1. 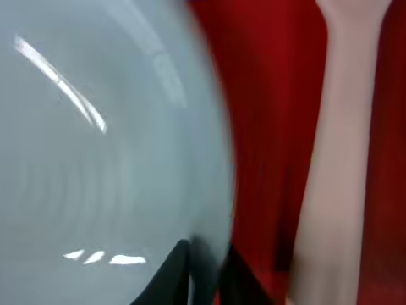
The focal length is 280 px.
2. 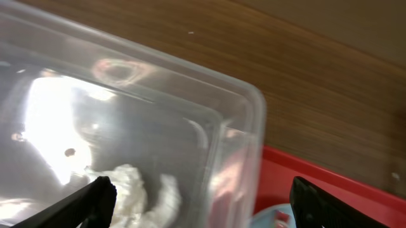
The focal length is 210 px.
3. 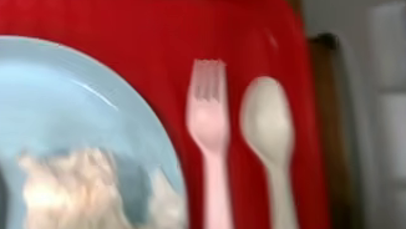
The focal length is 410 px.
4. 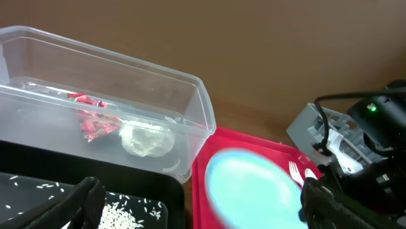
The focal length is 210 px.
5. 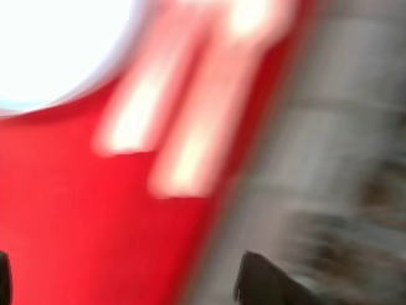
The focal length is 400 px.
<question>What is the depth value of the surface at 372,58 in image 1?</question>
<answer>Maybe 7.5 cm.</answer>
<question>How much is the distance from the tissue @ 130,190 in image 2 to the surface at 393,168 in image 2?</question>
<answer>The distance is about 36.8 cm.</answer>
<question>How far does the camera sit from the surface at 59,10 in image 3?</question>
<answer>I'd estimate 23.3 cm.</answer>
